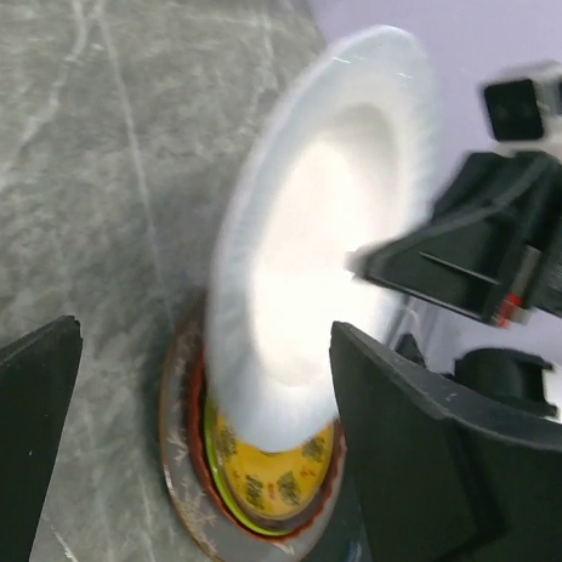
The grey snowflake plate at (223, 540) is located twenty-one centimetres from the end effector's fingertips.
